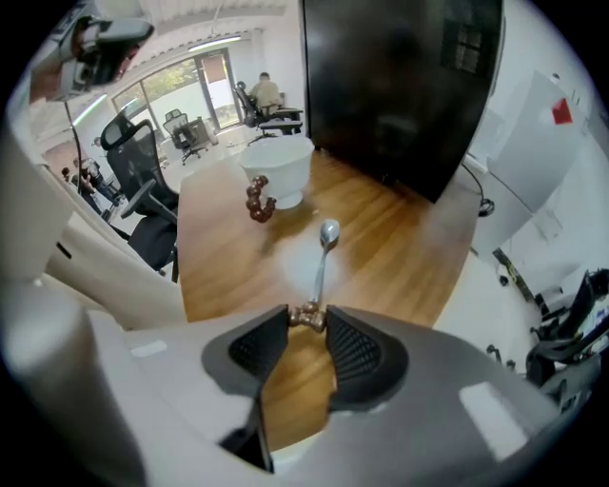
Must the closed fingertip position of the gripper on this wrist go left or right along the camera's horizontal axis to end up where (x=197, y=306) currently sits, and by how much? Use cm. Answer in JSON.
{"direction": "left", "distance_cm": 12.7}

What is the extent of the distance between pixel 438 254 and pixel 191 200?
0.477 m

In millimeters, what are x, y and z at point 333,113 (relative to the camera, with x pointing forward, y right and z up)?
(253, 59, 275)

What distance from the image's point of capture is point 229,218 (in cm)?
22.4

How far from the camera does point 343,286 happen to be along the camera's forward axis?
0.153 m

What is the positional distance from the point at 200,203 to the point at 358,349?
0.345 m

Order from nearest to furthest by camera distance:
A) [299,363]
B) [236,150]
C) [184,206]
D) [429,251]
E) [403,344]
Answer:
[403,344], [299,363], [429,251], [184,206], [236,150]

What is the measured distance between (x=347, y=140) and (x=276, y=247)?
0.901 ft

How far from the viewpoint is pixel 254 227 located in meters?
0.208

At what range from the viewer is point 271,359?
0.257ft

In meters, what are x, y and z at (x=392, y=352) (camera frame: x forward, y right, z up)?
(0.045, 0.036, -0.048)

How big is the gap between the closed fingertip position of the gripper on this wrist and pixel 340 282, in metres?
0.067

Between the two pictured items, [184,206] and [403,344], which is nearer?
[403,344]

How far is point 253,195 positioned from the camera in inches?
5.56

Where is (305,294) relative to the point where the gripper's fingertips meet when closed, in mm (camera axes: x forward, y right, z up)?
(44, 6, -8)

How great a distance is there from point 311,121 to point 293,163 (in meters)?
0.274

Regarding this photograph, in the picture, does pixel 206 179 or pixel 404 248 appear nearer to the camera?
pixel 404 248

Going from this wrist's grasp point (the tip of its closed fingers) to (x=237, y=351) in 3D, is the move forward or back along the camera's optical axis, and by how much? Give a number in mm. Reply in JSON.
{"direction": "back", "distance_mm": 55}

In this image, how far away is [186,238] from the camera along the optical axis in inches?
8.01

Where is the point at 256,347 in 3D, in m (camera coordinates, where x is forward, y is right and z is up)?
(0.066, -0.028, -0.060)

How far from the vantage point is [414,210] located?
21.6 centimetres

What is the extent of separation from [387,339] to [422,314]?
0.128 metres

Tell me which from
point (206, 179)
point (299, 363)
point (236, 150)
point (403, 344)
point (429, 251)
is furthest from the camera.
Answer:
point (236, 150)

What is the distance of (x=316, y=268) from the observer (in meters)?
0.167

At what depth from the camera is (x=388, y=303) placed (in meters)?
0.138

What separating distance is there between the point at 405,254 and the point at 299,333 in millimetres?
165

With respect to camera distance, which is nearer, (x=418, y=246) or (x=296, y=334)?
(x=296, y=334)
